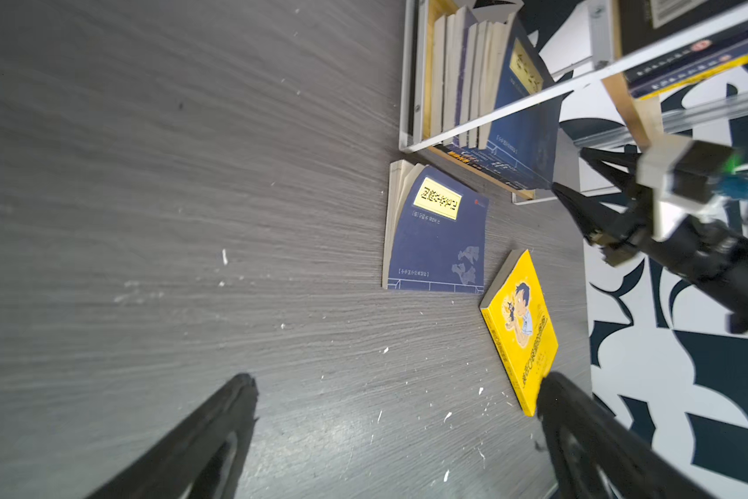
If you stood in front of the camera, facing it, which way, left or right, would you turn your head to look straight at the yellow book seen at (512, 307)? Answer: left
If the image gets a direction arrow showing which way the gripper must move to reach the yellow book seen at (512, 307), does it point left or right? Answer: right
